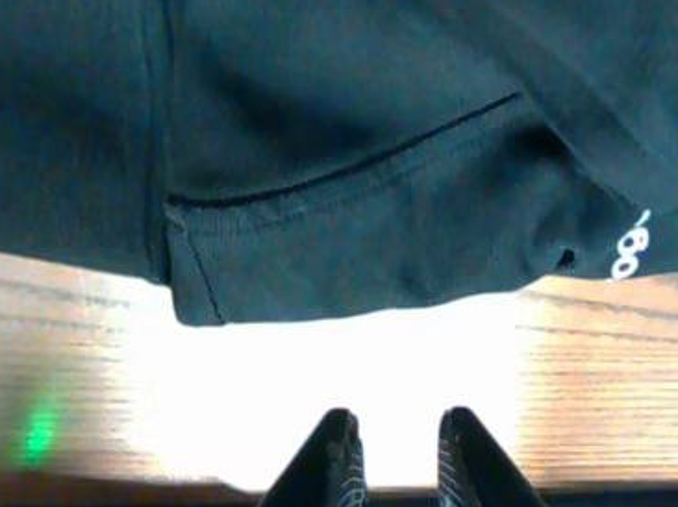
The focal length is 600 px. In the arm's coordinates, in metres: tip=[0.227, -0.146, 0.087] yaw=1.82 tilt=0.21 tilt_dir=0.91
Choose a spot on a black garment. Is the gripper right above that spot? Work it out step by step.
Black garment: at (288, 104)
Spot straight below the gripper: (362, 194)
Gap right in the image ≈ -0.017 m
Gap up in the image ≈ 0.023 m
Image right, in the arm's axes = (cos(yaw), sin(yaw)) = (cos(1.82), sin(1.82)) = (-0.247, 0.969)
Image up, in the arm's axes = (-sin(yaw), cos(yaw)) = (-0.969, -0.247)
Move = gap right × image right + gap up × image up = -0.017 × (-0.247, 0.969) + 0.023 × (-0.969, -0.247) = (-0.018, -0.022) m
Goal = tip + move = (0.227, -0.146) + (-0.018, -0.022) = (0.209, -0.168) m
Length of the move = √((-0.018)² + (-0.022)²) = 0.028 m
Lined up (within 0.02 m)? 0.028 ≥ 0.02, so no
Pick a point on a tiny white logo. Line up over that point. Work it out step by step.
Tiny white logo: at (632, 243)
Spot straight below the gripper: (362, 194)
Gap right in the image ≈ 0.079 m
Gap up in the image ≈ -0.023 m
Image right, in the arm's axes = (cos(yaw), sin(yaw)) = (cos(1.82), sin(1.82)) = (-0.247, 0.969)
Image up, in the arm's axes = (-sin(yaw), cos(yaw)) = (-0.969, -0.247)
Move = gap right × image right + gap up × image up = 0.079 × (-0.247, 0.969) + (-0.023) × (-0.969, -0.247) = (0.003, 0.082) m
Goal = tip + move = (0.227, -0.146) + (0.003, 0.082) = (0.230, -0.064) m
Length of the move = √(0.003² + 0.082²) = 0.082 m
Already lined up (within 0.02 m)? 0.082 ≥ 0.02, so no
